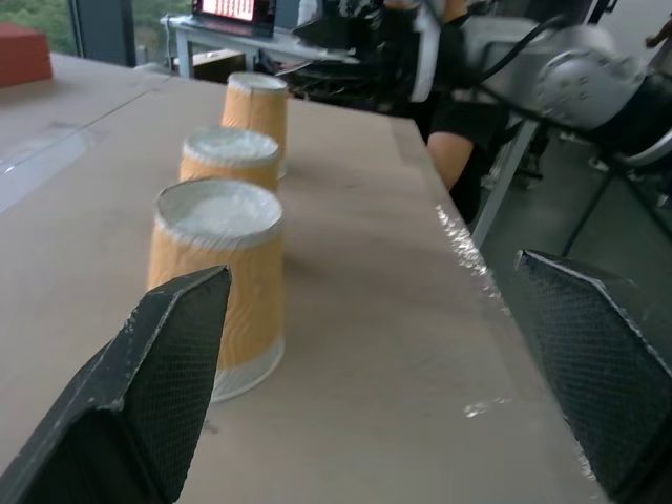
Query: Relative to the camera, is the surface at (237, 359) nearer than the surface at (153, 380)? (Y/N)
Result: N
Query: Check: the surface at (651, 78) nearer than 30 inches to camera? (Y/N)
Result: Y
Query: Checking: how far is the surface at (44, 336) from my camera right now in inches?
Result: 8.1 inches
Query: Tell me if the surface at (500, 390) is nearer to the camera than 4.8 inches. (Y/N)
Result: N
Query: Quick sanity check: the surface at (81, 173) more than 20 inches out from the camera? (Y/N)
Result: N
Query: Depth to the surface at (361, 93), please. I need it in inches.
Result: 12.6 inches
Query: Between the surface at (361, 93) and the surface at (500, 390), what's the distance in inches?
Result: 9.1 inches
